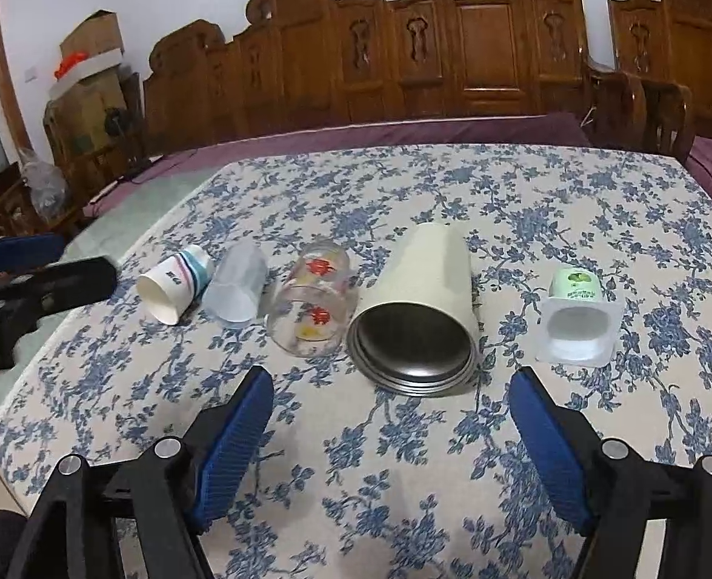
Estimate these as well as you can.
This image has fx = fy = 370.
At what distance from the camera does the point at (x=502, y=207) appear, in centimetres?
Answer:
That's 45.2 centimetres.
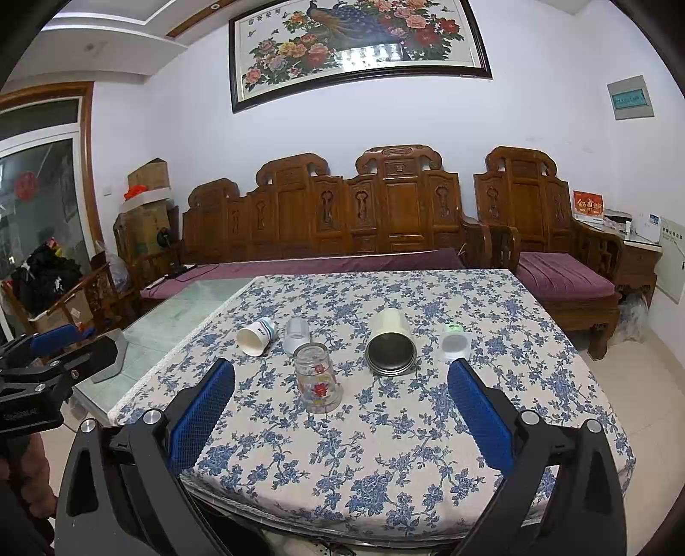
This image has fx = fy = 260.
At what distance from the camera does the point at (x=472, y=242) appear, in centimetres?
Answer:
That's 110.1 centimetres.
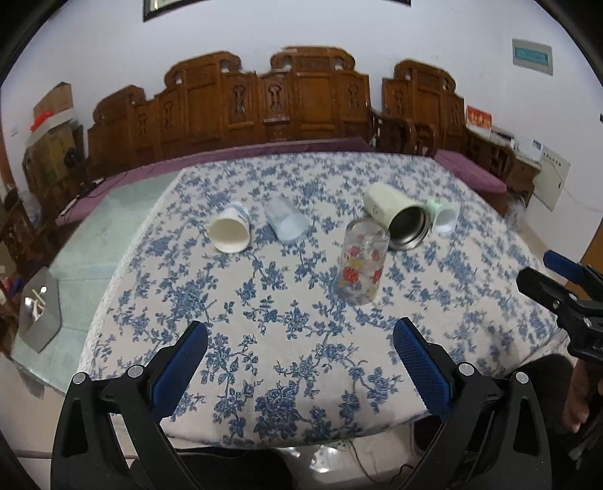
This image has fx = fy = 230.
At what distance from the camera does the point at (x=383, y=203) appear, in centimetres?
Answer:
That's 38.3 centimetres.
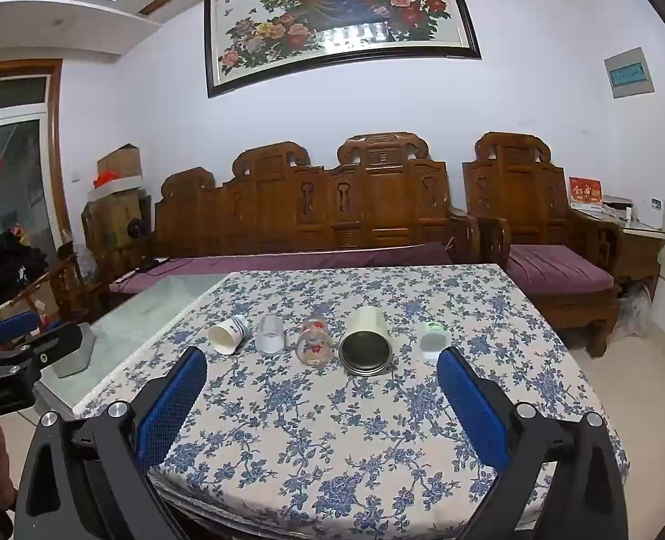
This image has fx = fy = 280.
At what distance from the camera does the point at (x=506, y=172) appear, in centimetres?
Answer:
That's 133.8 centimetres.
